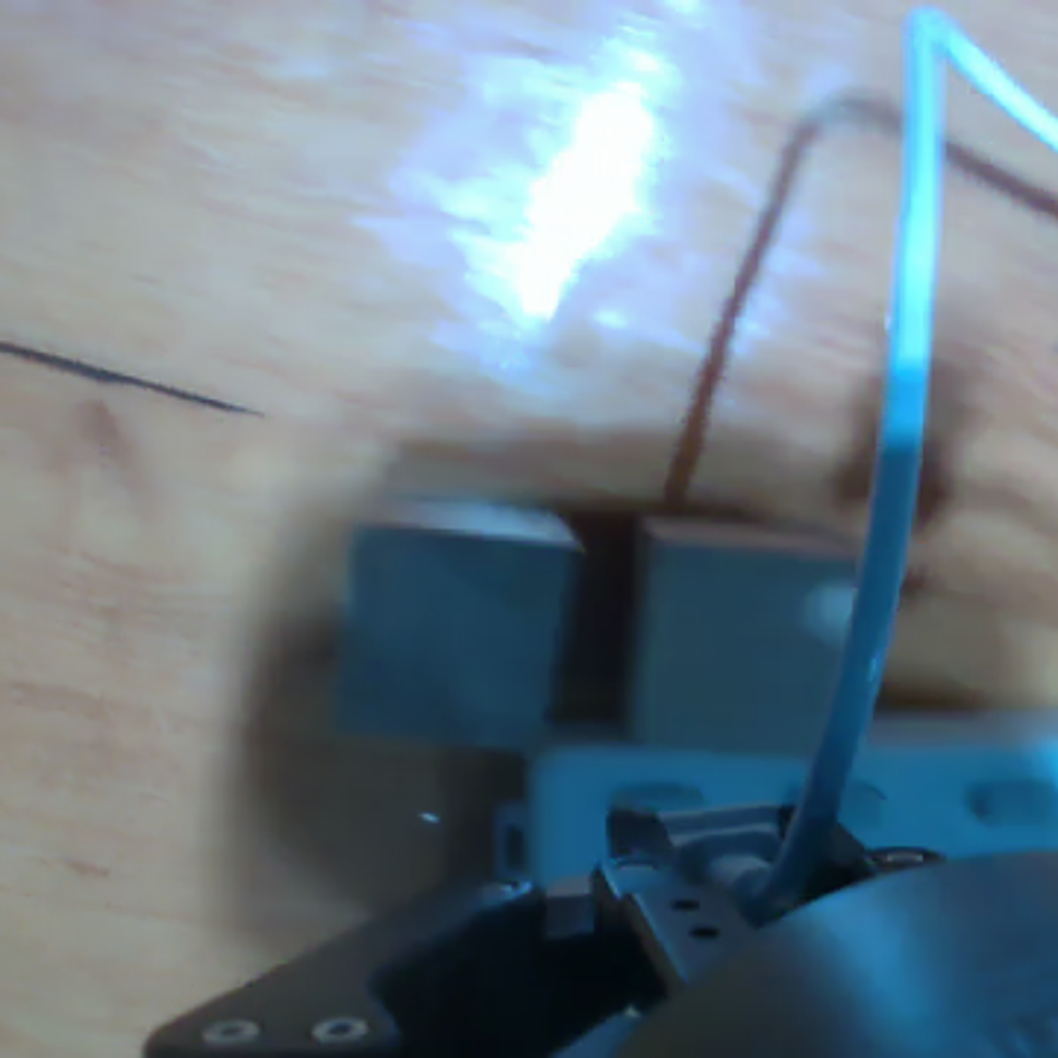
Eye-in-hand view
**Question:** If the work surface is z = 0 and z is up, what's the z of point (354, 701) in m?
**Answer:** It's 0.052m up.

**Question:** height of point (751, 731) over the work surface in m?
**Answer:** It's 0.047m up.

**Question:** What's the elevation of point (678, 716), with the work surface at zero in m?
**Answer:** It's 0.047m up.

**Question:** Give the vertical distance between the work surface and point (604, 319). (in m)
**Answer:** Its height is 0.000m.

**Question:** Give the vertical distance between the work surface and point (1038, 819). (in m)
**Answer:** Its height is 0.030m.

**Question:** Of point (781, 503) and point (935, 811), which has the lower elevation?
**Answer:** Point (781, 503) is lower.

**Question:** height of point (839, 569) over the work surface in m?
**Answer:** It's 0.048m up.

